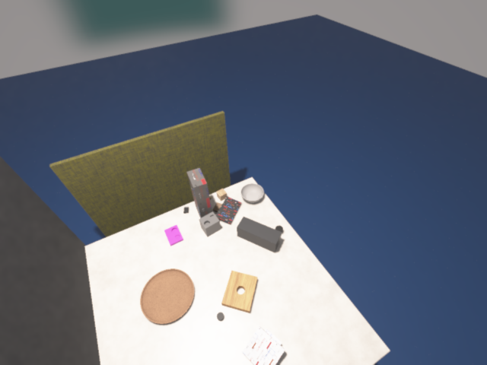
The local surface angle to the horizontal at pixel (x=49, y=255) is 90°.
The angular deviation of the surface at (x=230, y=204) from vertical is 79°.
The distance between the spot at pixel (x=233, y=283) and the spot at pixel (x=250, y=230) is 21.6 cm.
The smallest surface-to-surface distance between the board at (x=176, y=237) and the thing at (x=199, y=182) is 10.4 cm.
